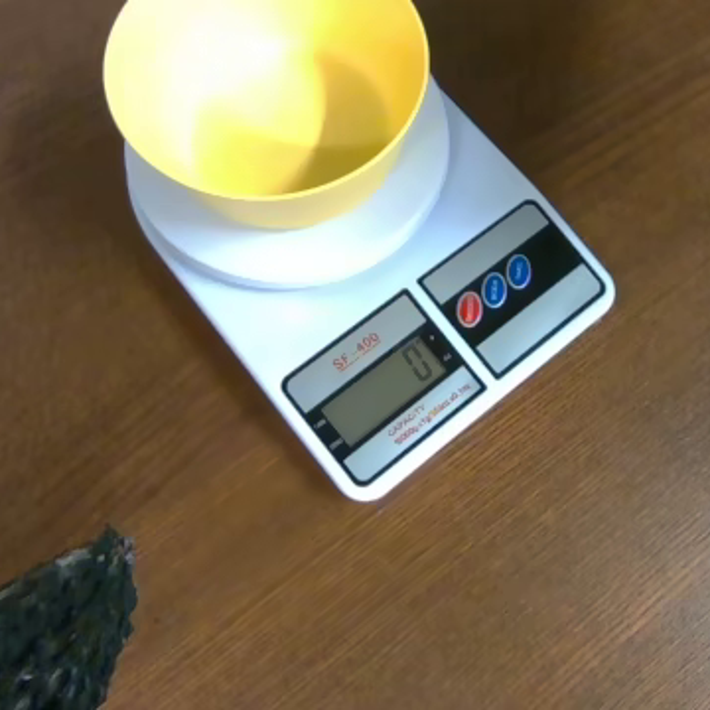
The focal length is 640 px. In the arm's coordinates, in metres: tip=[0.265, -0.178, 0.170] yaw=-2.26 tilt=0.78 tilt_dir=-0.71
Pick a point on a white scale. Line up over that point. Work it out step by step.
White scale: pixel (403, 375)
Spot straight below the gripper: (427, 577)
Gap right in the image ≈ -0.012 m
Gap up in the image ≈ 0.081 m
Image right, in the arm's axes = (cos(yaw), sin(yaw)) = (cos(-2.26), sin(-2.26)) = (-0.636, -0.772)
Image up, in the arm's axes = (-sin(yaw), cos(yaw)) = (0.772, -0.636)
Move = gap right × image right + gap up × image up = -0.012 × (-0.636, -0.772) + 0.081 × (0.772, -0.636) = (0.070, -0.042) m
Goal = tip + move = (0.265, -0.178) + (0.070, -0.042) = (0.335, -0.220) m
Length of the move = √(0.070² + (-0.042)²) = 0.082 m
Lined up to begin with (within 0.02 m)? 0.082 ≥ 0.02, so no
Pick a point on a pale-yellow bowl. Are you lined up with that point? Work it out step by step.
Pale-yellow bowl: pixel (267, 99)
Spot straight below the gripper: (427, 577)
Gap right in the image ≈ -0.075 m
Gap up in the image ≈ 0.198 m
Image right, in the arm's axes = (cos(yaw), sin(yaw)) = (cos(-2.26), sin(-2.26)) = (-0.636, -0.772)
Image up, in the arm's axes = (-sin(yaw), cos(yaw)) = (0.772, -0.636)
Move = gap right × image right + gap up × image up = -0.075 × (-0.636, -0.772) + 0.198 × (0.772, -0.636) = (0.201, -0.068) m
Goal = tip + move = (0.265, -0.178) + (0.201, -0.068) = (0.466, -0.246) m
Length of the move = √(0.201² + (-0.068)²) = 0.212 m
Lined up (within 0.02 m)? 0.212 ≥ 0.02, so no
